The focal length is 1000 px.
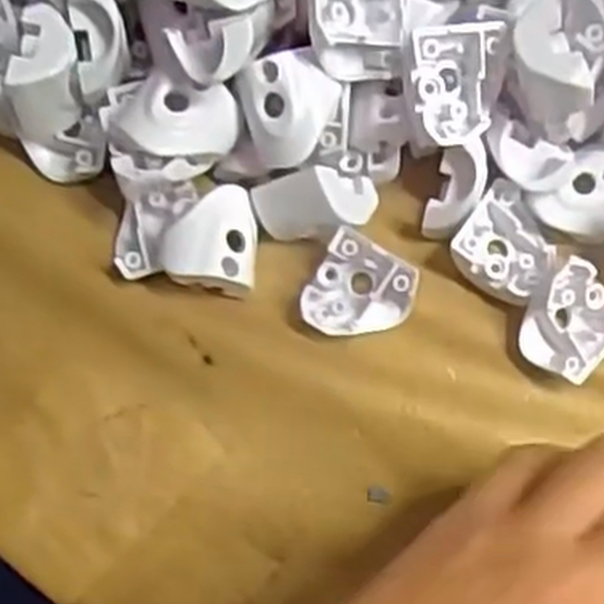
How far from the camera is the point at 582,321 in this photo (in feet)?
1.056

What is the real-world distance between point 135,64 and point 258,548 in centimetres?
16.4

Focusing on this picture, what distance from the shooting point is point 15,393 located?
1.111 ft

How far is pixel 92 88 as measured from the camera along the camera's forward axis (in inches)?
13.20

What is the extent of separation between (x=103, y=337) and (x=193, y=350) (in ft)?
0.101

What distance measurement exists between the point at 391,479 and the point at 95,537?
9.6 centimetres

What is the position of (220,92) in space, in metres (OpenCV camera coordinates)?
(-0.024, -0.063, 0.325)

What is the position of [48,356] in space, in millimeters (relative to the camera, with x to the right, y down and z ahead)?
(-82, 19, 343)

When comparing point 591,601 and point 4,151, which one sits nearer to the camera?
point 591,601

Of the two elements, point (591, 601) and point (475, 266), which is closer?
point (591, 601)

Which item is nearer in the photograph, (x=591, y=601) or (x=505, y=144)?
(x=591, y=601)

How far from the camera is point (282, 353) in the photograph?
331 mm

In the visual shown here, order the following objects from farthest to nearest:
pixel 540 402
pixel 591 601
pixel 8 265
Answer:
pixel 8 265 → pixel 540 402 → pixel 591 601

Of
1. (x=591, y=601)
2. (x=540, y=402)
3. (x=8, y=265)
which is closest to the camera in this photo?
(x=591, y=601)

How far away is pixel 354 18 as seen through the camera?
0.317 m

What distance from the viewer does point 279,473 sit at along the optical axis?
1.058 ft

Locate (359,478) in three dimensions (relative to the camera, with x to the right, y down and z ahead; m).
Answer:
(0.018, 0.057, 0.318)

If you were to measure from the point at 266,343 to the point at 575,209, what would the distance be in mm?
110

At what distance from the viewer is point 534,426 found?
0.317m

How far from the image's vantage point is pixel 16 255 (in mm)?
356

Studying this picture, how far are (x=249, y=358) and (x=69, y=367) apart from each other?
5.9cm

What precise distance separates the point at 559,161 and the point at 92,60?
0.487ft

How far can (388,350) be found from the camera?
0.327 m
